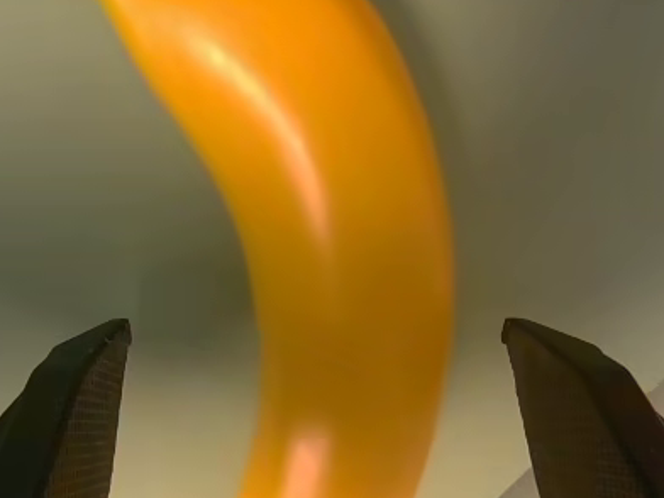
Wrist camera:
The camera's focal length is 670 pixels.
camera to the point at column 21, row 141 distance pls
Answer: 0.126 m
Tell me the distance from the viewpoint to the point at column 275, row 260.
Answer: 0.123 m
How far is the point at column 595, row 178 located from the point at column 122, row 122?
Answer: 0.101 m
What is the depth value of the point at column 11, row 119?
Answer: 0.125 m
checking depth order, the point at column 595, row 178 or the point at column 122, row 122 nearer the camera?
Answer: the point at column 122, row 122
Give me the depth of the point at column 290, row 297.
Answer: 0.121 m
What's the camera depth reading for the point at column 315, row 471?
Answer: 0.127 m
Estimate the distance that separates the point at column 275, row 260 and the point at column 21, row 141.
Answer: 0.055 m
